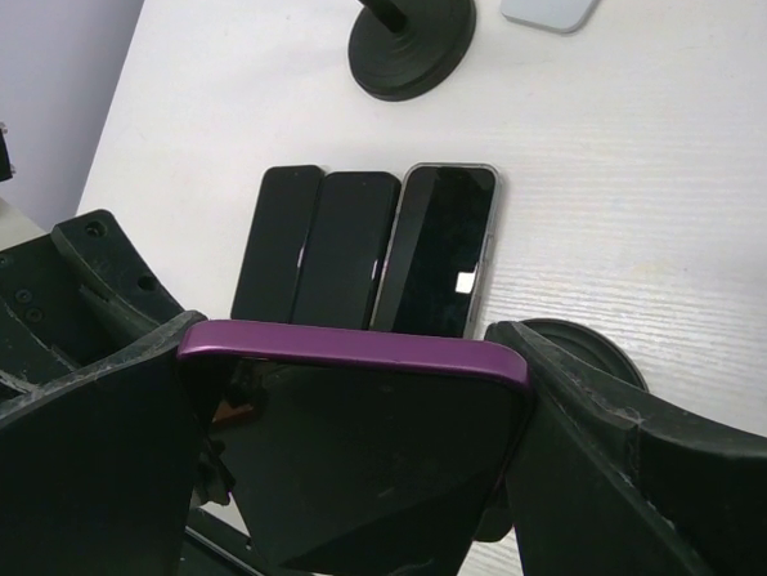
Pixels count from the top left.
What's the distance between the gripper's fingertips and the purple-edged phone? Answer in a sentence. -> The gap from the gripper tips to the purple-edged phone is around 4.0 cm.
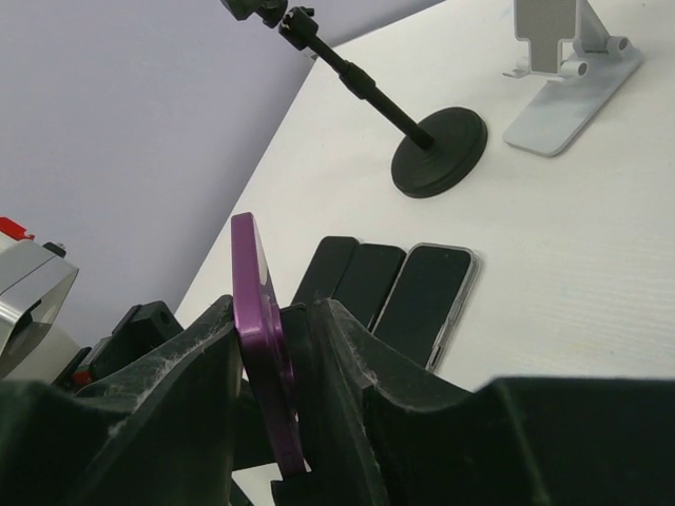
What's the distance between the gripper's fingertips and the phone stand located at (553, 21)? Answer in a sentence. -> The gap from the gripper tips to the phone stand located at (553, 21) is around 35.6 cm.
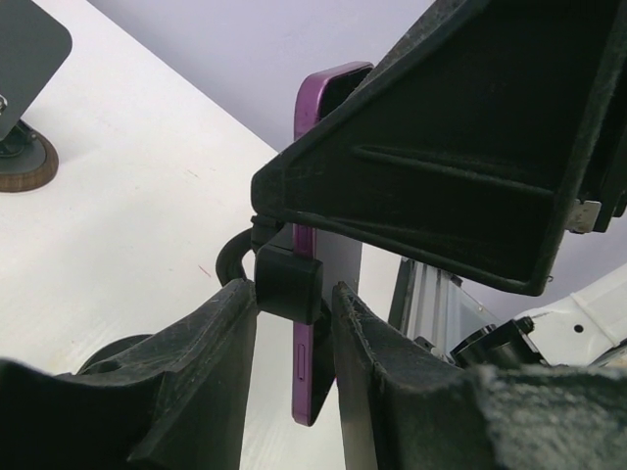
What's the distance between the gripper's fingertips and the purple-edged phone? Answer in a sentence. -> The gap from the gripper tips to the purple-edged phone is around 6.7 cm.
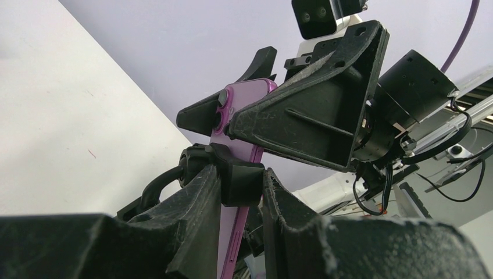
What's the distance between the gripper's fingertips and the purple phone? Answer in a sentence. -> The gap from the gripper tips to the purple phone is around 6.3 cm.
